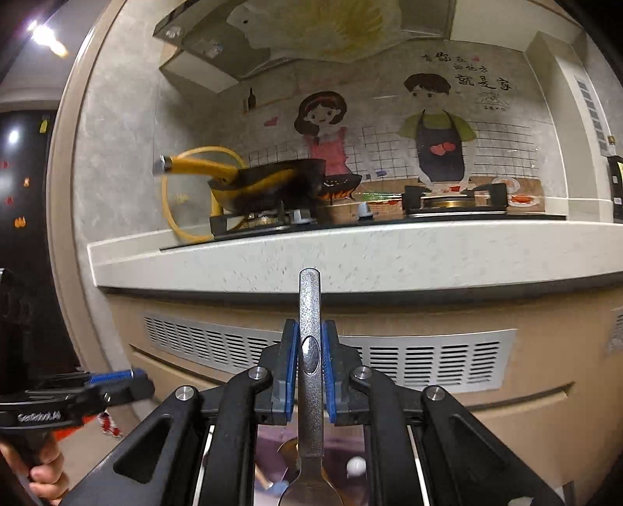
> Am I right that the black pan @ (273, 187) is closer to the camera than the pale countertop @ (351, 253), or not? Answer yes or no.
No.
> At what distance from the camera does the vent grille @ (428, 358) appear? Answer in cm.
Around 21.0 cm.
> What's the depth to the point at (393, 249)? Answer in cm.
Around 18.2 cm.
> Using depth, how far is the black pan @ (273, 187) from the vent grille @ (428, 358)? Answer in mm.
Around 417 mm.
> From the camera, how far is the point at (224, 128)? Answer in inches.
Around 33.9 in.
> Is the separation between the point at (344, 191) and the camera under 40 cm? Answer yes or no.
No.
